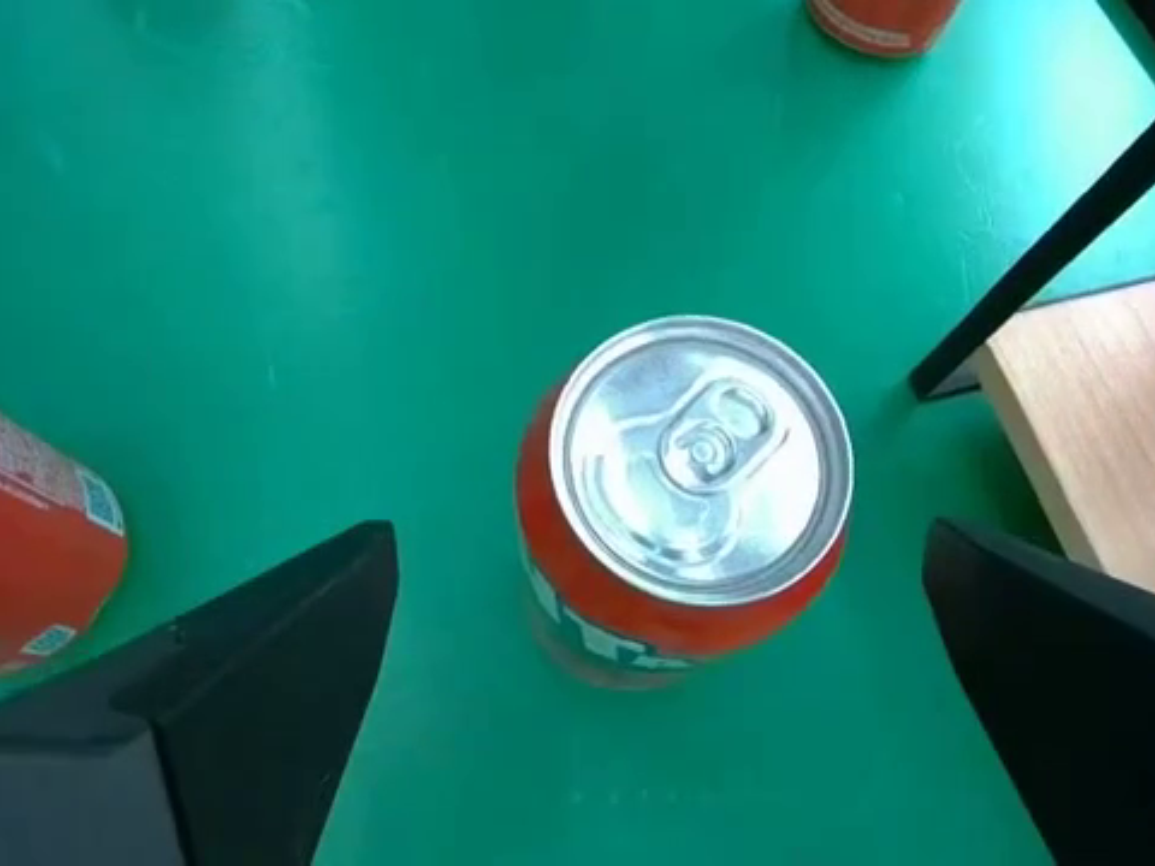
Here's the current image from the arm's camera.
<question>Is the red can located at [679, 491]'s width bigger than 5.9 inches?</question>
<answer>No</answer>
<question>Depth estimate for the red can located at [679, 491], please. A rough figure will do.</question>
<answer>Approx. 5 inches</answer>
